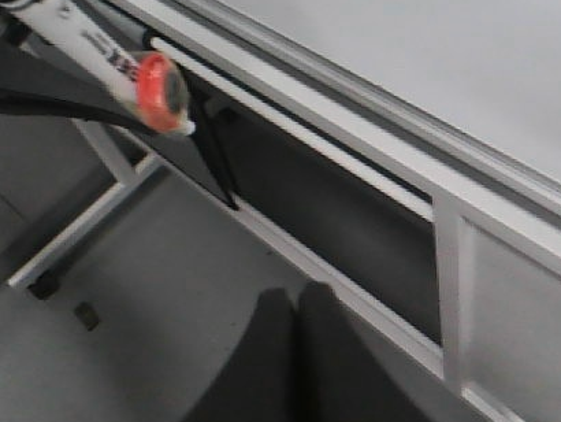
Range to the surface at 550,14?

The z-distance from the camera to the surface at 550,14 is 22.6 cm.

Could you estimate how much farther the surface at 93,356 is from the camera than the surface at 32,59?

In this image, the surface at 93,356 is behind the surface at 32,59 by roughly 96.1 cm.

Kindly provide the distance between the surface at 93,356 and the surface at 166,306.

Straight-line distance, the surface at 93,356 to the surface at 166,306: 14.8 cm.

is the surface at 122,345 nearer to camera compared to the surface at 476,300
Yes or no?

No

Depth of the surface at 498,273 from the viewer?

The depth at the surface at 498,273 is 42.2 cm.

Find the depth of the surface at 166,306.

The range from the camera to the surface at 166,306 is 123.1 cm.

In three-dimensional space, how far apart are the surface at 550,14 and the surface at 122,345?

Measured in 3D, the distance from the surface at 550,14 to the surface at 122,345 is 109.8 cm.

